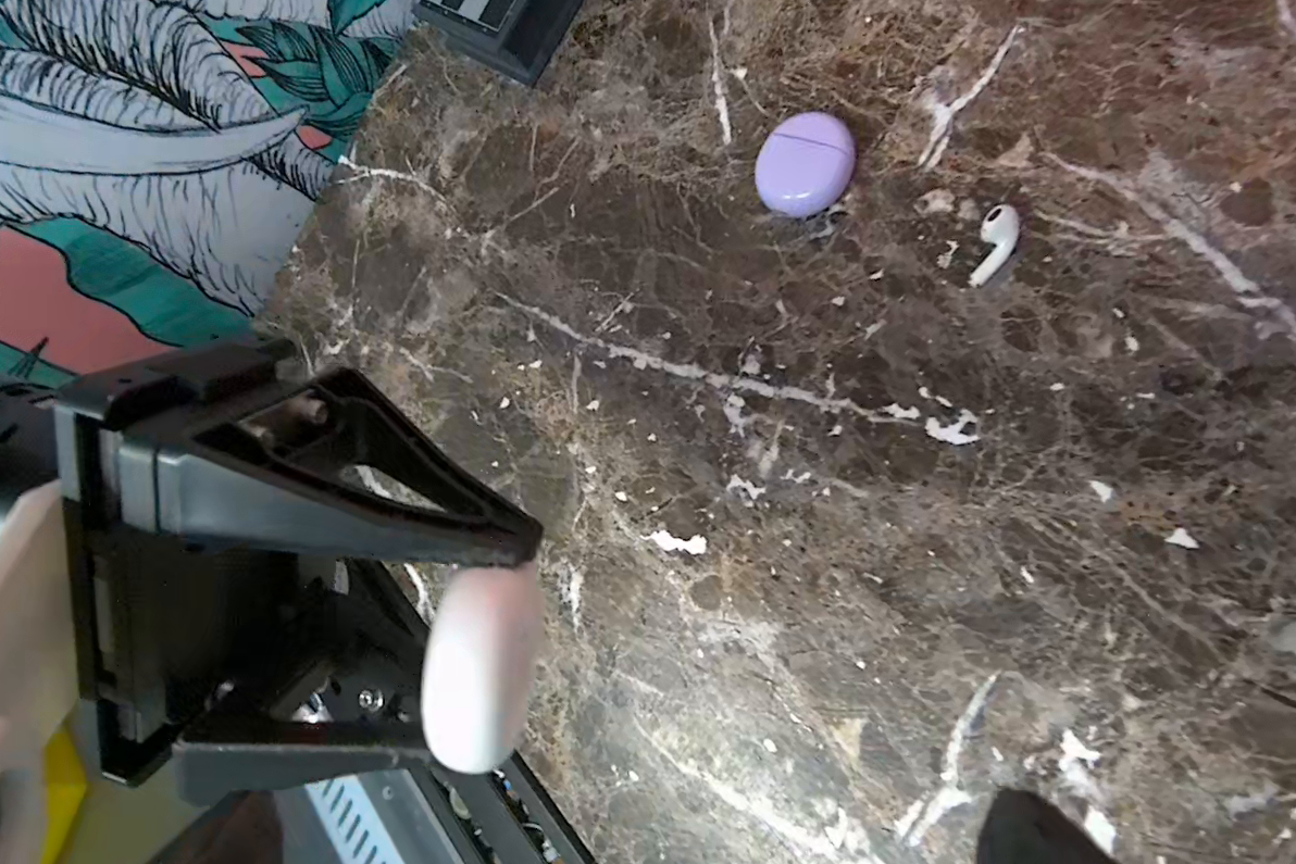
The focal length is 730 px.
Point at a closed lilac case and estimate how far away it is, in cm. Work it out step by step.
Location: (804, 163)
Edges: (760, 149), (851, 179)
Apparent size = sqrt((851 - 760)^2 + (179 - 149)^2) = 96 px
Actual size ≈ 4.8 cm
Distance = focal length * actual size / apparent size = 730 * 4.8 / 96 = 36.5 cm
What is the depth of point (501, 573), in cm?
17.0
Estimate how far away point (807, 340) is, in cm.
35.6
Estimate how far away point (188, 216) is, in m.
0.630
